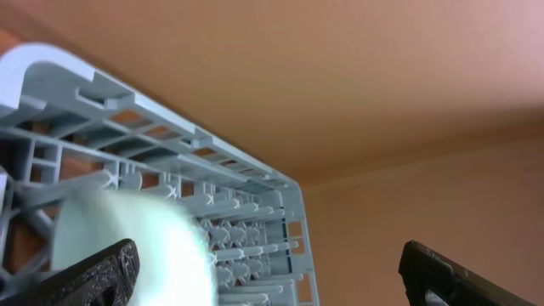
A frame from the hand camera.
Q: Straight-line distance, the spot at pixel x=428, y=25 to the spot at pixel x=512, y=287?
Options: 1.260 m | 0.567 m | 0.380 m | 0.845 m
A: 0.567 m
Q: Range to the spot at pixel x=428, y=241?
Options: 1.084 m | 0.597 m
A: 0.597 m
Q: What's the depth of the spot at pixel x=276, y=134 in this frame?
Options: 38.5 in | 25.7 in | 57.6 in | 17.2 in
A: 17.2 in
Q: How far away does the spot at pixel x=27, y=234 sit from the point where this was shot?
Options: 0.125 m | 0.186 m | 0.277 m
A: 0.186 m
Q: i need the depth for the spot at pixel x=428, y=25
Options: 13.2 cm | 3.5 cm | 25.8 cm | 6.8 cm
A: 25.8 cm
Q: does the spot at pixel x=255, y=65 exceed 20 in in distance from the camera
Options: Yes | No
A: No
